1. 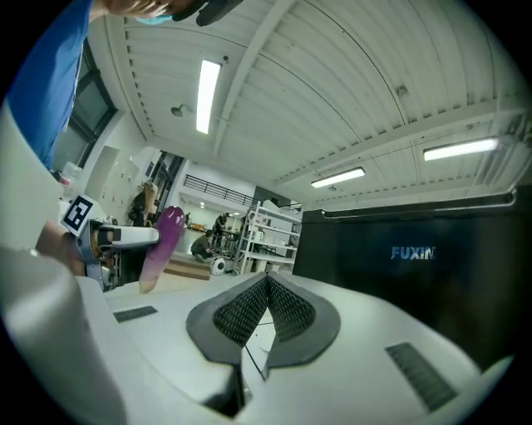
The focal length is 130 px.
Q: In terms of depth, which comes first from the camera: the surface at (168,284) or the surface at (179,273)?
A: The surface at (168,284).
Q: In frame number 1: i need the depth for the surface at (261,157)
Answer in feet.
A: About 9.2 feet.
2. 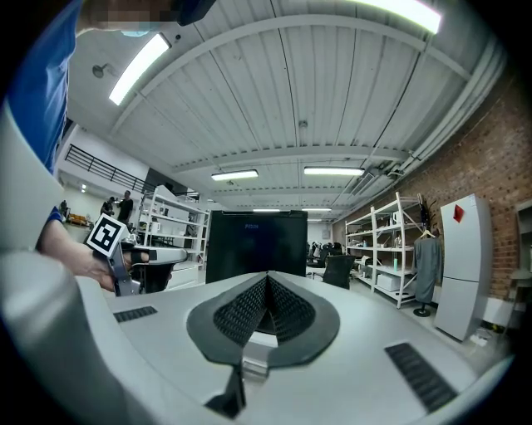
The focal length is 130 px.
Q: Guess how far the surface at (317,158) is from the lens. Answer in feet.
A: About 8.2 feet.
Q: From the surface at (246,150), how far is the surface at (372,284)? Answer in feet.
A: About 13.9 feet.
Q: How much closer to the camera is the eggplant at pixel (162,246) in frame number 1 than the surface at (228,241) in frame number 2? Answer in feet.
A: 1.1 feet.
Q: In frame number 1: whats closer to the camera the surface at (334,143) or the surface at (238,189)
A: The surface at (334,143).
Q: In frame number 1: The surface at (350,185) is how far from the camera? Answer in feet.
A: About 9.6 feet.
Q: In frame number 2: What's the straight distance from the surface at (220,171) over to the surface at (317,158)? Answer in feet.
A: About 8.3 feet.
